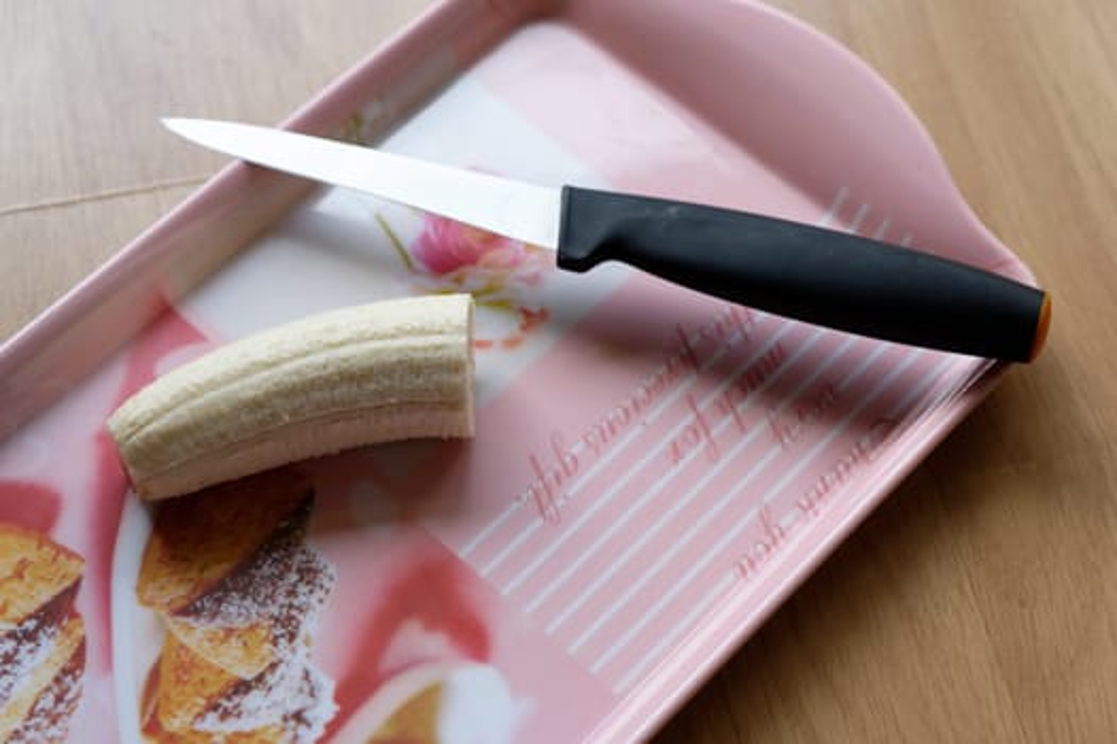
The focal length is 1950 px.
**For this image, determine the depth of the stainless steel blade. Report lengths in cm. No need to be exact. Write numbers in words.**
Forty-nine centimetres

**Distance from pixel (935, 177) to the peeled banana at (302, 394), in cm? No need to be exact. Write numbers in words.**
Seventeen centimetres

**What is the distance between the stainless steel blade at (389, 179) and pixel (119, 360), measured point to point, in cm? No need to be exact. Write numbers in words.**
Eight centimetres

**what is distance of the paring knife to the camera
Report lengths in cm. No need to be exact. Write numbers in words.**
Forty-eight centimetres

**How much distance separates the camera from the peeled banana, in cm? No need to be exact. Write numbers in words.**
Forty-seven centimetres

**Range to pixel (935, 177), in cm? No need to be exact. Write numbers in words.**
Fifty-one centimetres

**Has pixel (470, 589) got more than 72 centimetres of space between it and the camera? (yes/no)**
No

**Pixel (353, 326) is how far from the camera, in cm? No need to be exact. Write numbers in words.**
Forty-seven centimetres

